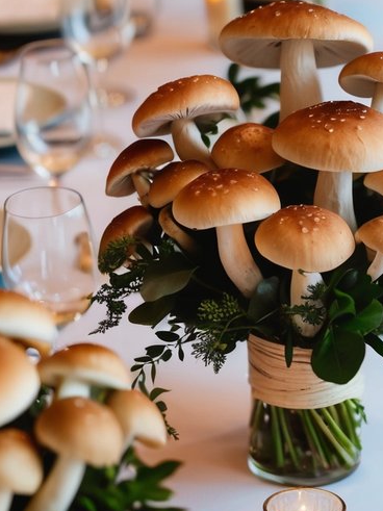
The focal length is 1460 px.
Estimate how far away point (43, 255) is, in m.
1.388
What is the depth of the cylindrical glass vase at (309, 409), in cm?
132.4
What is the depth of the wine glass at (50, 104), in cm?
176.6
